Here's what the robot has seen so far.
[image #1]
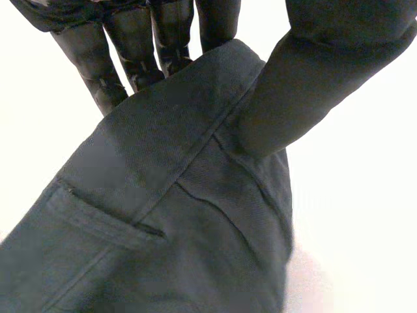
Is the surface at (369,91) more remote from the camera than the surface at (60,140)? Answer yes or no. no
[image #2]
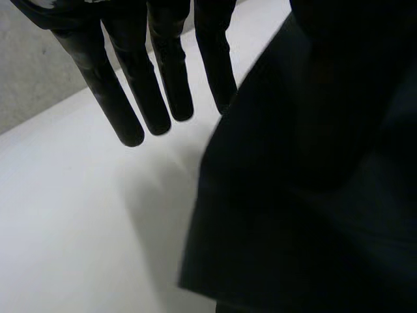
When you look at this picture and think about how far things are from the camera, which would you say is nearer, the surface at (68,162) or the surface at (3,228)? the surface at (3,228)
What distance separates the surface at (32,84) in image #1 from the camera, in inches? 18.4 inches
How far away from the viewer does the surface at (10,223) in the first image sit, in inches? 20.0 inches
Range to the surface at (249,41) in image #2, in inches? 14.9 inches
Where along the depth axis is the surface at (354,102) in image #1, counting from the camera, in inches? 11.2 inches
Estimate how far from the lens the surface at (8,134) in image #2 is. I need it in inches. 20.6 inches
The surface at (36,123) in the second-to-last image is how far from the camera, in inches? 19.1 inches
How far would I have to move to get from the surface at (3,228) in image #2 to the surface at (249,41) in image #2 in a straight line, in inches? 14.7 inches
